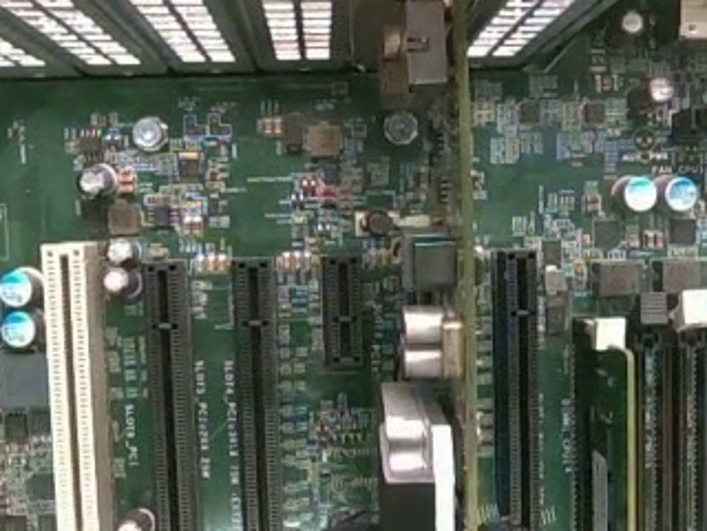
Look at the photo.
<question>what depth is point column 334, row 228 at
Answer in millimeters. Say it as you would aloud.</question>
<answer>two hundred eight millimetres</answer>
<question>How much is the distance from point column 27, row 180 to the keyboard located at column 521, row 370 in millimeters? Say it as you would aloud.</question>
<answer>not in view</answer>
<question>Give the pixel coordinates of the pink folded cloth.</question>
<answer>not in this picture</answer>
<question>How far away from the viewer does the green motherboard located at column 228, row 184 sit in millimeters? Say it as you would aloud.</question>
<answer>two hundred seven millimetres</answer>
